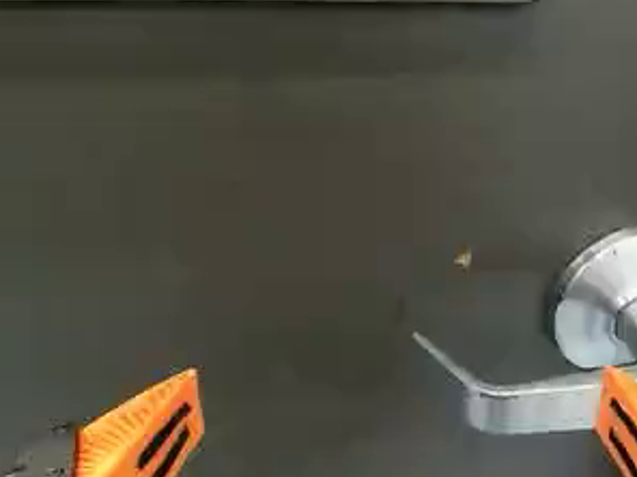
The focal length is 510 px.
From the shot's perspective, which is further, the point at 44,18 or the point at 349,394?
the point at 349,394

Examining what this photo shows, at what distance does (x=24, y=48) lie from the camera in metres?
0.20

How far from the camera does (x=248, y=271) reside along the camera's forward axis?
23.9 centimetres

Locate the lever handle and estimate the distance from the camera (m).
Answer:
(526, 409), 0.193 m

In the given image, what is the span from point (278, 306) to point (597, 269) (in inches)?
6.13

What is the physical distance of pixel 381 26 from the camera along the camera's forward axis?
0.20 meters

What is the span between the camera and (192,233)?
230 millimetres

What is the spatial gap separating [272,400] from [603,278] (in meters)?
0.18

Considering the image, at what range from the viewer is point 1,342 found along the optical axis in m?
0.25

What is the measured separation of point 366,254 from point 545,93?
0.10 m

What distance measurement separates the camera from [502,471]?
0.996 feet

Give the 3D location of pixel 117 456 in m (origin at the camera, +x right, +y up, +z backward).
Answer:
(-0.051, -0.056, -0.137)

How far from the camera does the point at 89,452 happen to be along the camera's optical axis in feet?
0.46

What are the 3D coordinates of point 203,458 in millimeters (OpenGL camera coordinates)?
(-62, -121, -286)

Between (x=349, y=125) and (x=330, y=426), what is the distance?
0.16 metres

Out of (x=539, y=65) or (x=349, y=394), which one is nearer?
(x=539, y=65)

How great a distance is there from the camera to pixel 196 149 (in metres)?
0.21
